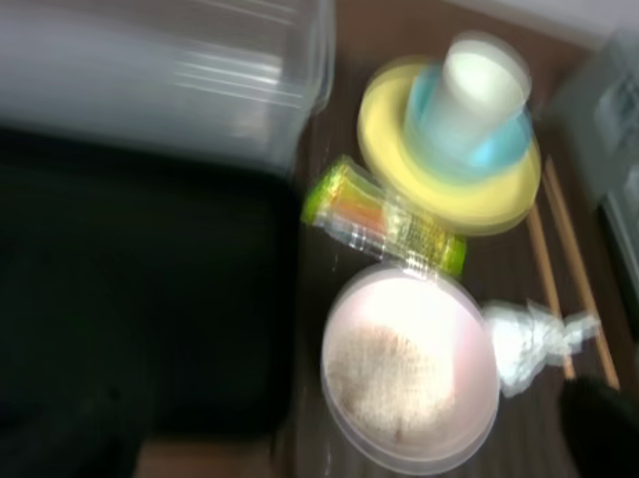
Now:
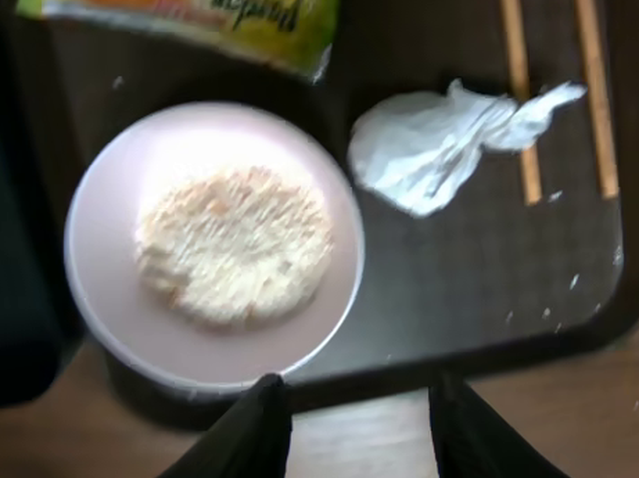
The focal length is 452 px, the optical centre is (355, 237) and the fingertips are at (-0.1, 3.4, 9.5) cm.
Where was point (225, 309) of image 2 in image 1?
[382, 419]
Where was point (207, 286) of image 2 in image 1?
[374, 398]
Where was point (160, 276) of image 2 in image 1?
[347, 381]
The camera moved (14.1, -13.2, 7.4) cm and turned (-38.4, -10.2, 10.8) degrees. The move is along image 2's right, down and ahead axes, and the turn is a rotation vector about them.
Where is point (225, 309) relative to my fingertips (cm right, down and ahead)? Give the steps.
Match in image 1: (382, 419)
Lens distortion: small
Corrected for the turn = (382, 419) rotated by (38.4, 10.2, -10.8) degrees = (470, 88)
Parallax in x = 470 − 225 = 245 px
Pixels from centre = 470 − 355 = 115 px
Depth = (focal length × move right − pixels from centre × move ahead) / parallax = (452 × 14.1 − 115 × 7.4) / 245 = (6373.2 − 851) / 245 = 5522.2 / 245 = 22.5 cm
Right of the camera = (x − centre x) × depth / focal length = (225 − 355) × 22.5 / 452 = -6.5 cm
Down from the camera = (y − centre y) × depth / focal length = (309 − 237) × 22.5 / 452 = 3.6 cm
Offset = (right, down, depth) − fingertips = (-6.5, 3.6, 22.5) − (-0.1, 3.4, 9.5) = (-6.4, 0.2, 13.0) cm
Would the fingertips close on that exact spot? no
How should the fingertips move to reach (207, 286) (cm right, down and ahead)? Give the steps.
Match in image 1: (374, 398)
Lens distortion: small
Corrected for the turn = (374, 398) rotated by (38.4, 10.2, -10.8) degrees = (460, 69)
Parallax in x = 460 − 207 = 253 px
Pixels from centre = 460 − 355 = 105 px
Depth = (focal length × move right − pixels from centre × move ahead) / parallax = (452 × 14.1 − 105 × 7.4) / 253 = (6373.2 − 777) / 253 = 5596.2 / 253 = 22.1 cm
Right of the camera = (x − centre x) × depth / focal length = (207 − 355) × 22.1 / 452 = -7.2 cm
Down from the camera = (y − centre y) × depth / focal length = (286 − 237) × 22.1 / 452 = 2.4 cm
Offset = (right, down, depth) − fingertips = (-7.2, 2.4, 22.1) − (-0.1, 3.4, 9.5) = (-7.1, -1.0, 12.6) cm
Would the fingertips close on that exact spot? no
